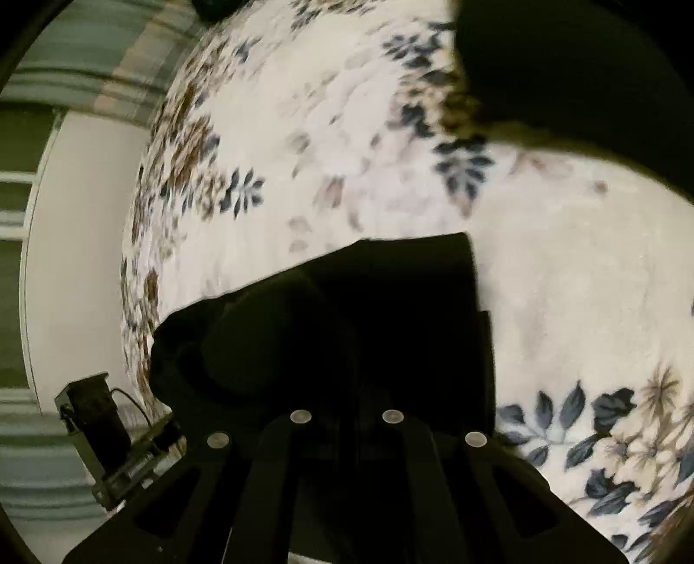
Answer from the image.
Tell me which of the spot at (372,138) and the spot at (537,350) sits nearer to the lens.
the spot at (537,350)

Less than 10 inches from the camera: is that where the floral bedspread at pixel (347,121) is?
yes

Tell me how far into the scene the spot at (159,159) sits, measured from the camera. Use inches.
around 19.0 inches

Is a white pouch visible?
no

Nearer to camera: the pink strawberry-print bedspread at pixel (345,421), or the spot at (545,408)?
not in frame

